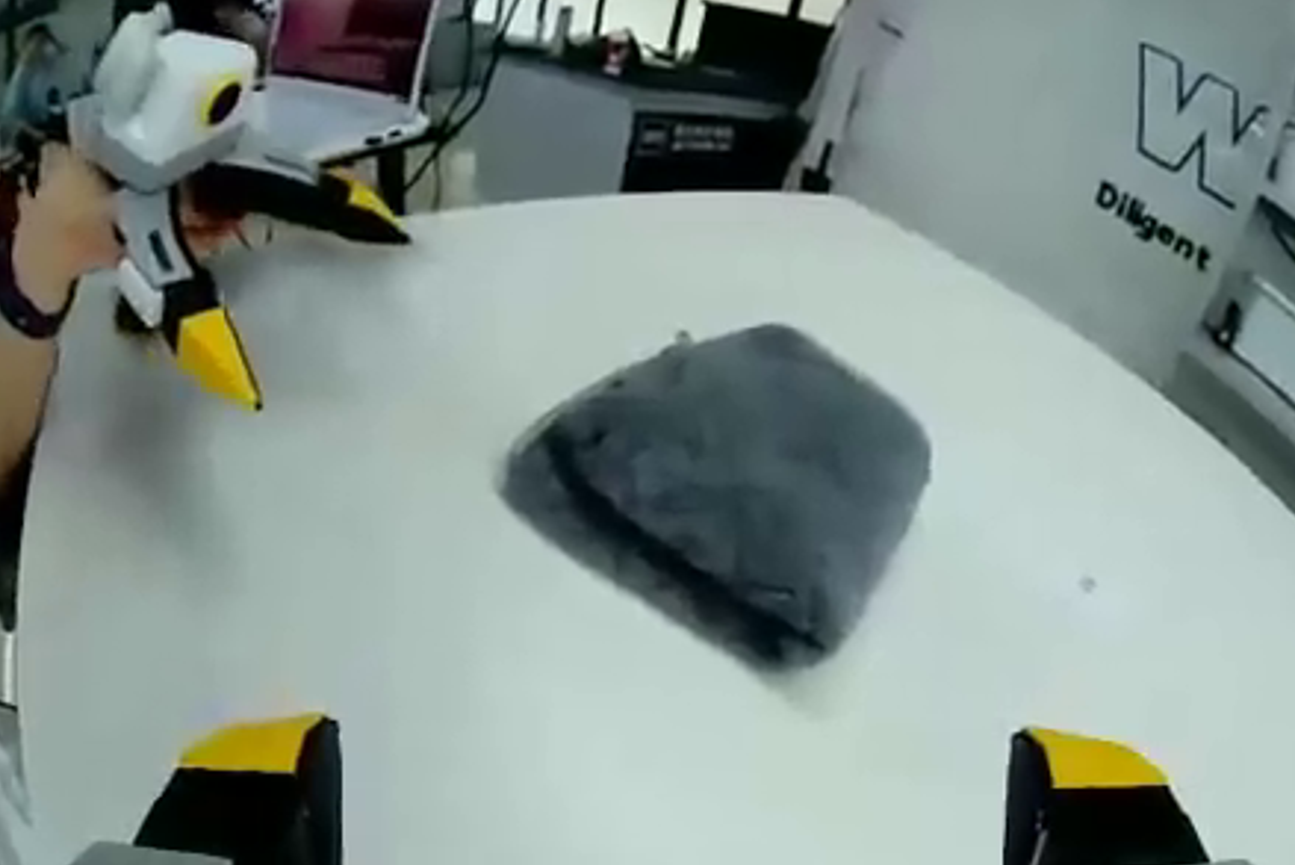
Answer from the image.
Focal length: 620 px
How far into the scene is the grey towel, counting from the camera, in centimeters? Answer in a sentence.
It's roughly 28.9 cm from the lens.
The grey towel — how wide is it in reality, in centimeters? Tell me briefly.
Something like 16.8 cm.
